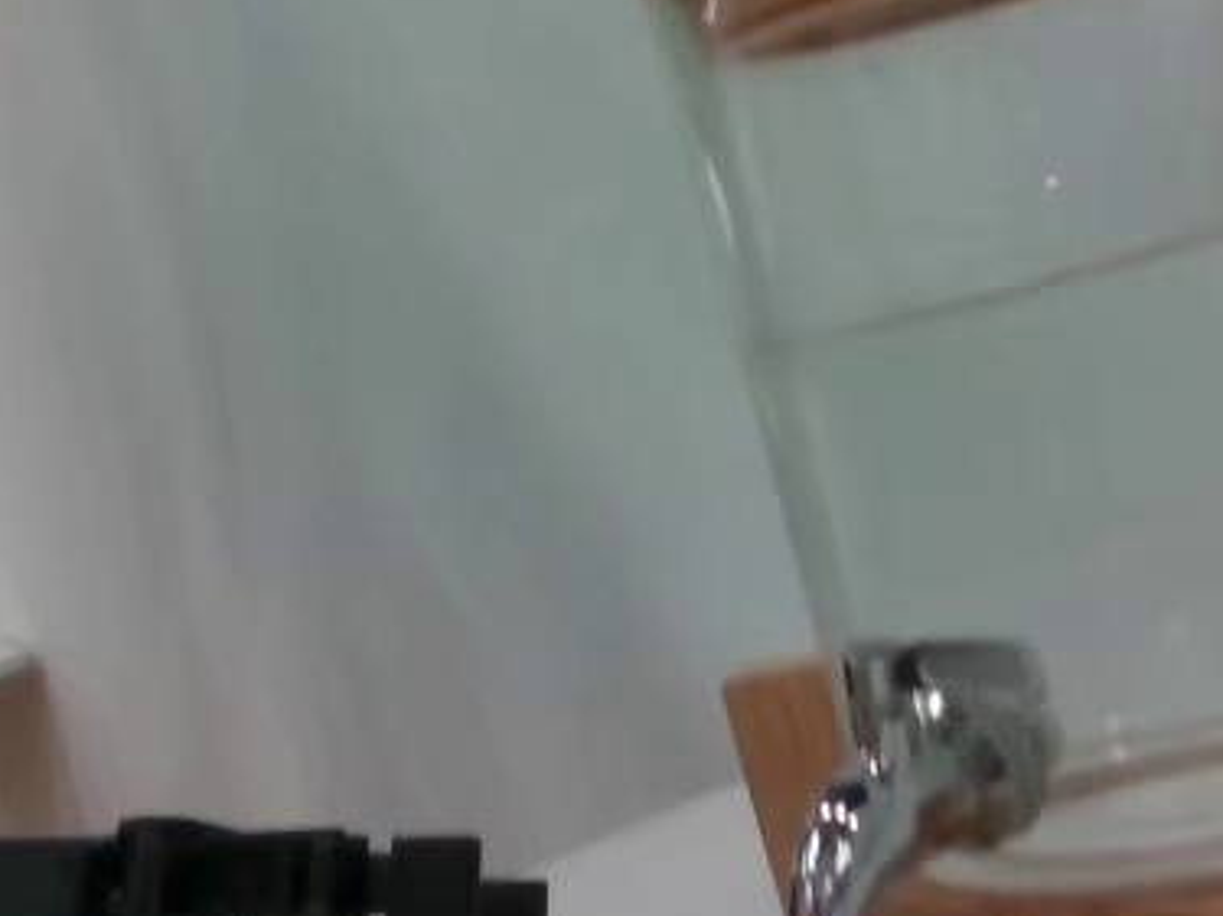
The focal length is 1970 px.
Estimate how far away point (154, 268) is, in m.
1.257
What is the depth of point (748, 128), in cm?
42.2
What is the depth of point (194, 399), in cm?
125.3
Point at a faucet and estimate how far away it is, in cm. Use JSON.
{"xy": [953, 725], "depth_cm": 40.3}
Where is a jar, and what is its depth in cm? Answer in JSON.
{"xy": [1103, 399], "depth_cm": 39.8}
